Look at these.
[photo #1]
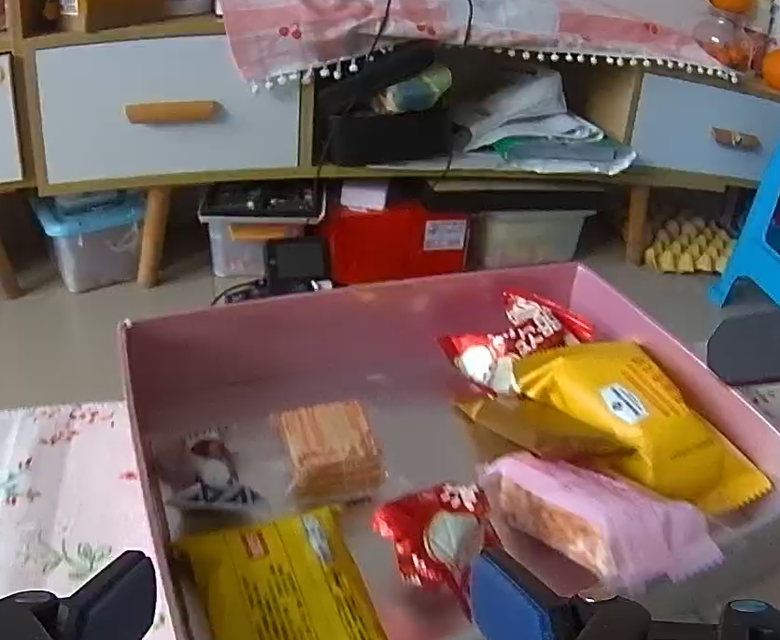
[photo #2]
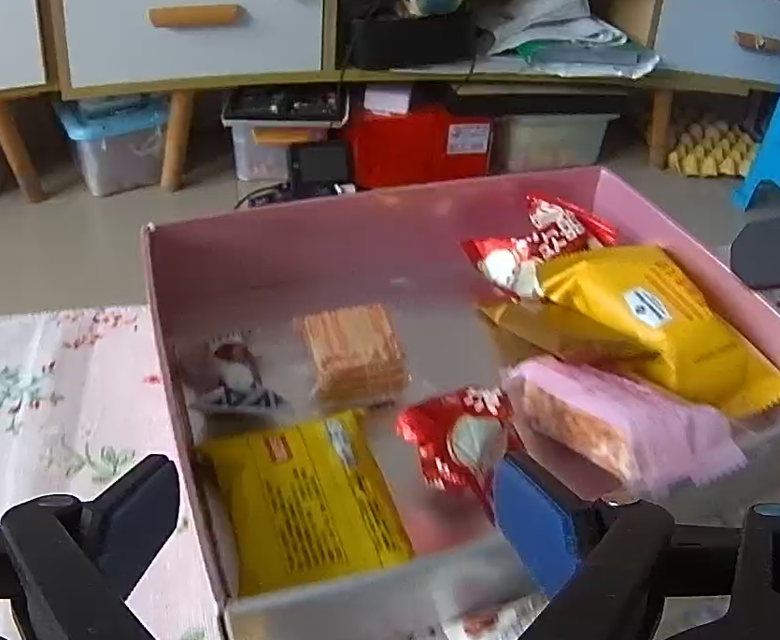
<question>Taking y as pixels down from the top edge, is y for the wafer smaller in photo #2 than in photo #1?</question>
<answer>yes</answer>
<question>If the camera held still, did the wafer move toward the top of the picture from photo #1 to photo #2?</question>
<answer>yes</answer>
